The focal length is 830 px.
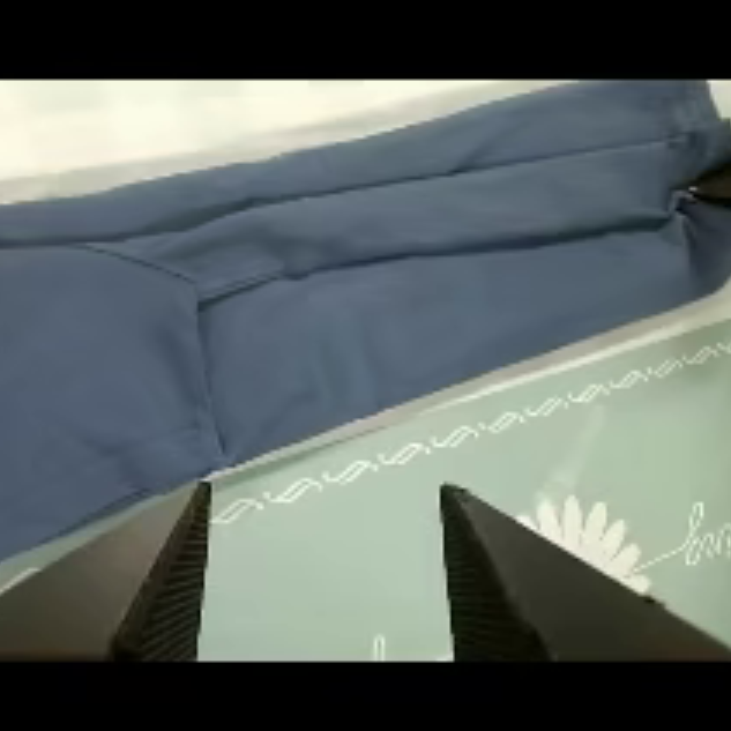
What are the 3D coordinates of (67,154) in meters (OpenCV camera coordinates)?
(-0.147, -0.104, 0.408)

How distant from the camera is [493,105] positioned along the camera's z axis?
52.9 centimetres

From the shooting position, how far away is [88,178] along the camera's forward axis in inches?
16.14

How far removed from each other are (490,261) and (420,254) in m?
0.047

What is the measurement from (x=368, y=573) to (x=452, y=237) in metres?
0.198

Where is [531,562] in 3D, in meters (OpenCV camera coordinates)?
(0.018, 0.022, 0.092)

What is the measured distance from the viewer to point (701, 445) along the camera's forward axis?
560mm

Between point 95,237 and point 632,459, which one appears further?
point 632,459

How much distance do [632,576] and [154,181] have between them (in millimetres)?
366

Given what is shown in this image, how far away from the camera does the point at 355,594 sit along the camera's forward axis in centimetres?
43.3

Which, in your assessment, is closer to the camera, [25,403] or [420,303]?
[25,403]

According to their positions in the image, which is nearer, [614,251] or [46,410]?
[46,410]

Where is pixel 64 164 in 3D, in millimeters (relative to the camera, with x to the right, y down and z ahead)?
(-148, -99, 406)

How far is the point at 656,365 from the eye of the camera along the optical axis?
55.4 centimetres

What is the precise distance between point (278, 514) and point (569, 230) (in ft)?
0.857

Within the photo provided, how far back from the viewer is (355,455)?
447 millimetres

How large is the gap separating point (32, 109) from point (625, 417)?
387 millimetres

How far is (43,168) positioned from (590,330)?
0.334 metres

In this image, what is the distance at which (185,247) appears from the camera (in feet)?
1.385

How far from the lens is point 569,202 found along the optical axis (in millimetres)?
535

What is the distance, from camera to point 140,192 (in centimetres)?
42.1
